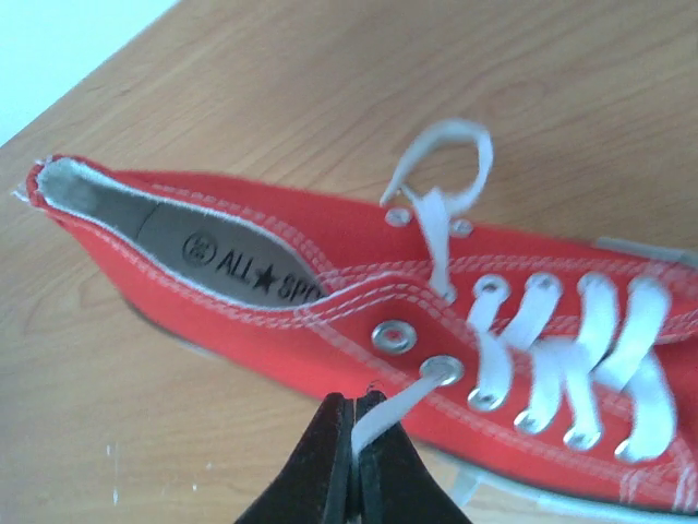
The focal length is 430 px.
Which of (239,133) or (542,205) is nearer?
(542,205)

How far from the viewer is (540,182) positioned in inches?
8.43

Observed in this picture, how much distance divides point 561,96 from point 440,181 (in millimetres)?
72

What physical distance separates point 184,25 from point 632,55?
1.006 feet

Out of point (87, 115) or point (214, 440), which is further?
point (87, 115)

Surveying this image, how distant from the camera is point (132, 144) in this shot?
0.36 m

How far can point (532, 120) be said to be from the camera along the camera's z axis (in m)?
0.22

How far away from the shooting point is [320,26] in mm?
275

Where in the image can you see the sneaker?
(273, 329)

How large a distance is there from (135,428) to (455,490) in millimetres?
376

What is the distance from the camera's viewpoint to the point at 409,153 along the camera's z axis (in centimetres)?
24.6

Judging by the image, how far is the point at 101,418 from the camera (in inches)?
14.91

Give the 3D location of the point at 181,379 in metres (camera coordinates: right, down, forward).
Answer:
(-0.131, 0.092, 0.332)

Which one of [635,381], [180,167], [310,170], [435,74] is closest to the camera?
[635,381]

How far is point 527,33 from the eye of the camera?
217mm

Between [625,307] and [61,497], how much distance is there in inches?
19.68

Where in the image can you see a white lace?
[401, 403]

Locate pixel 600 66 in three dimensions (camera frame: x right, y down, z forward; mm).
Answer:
(120, -93, 202)

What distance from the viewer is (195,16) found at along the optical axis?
0.33 meters
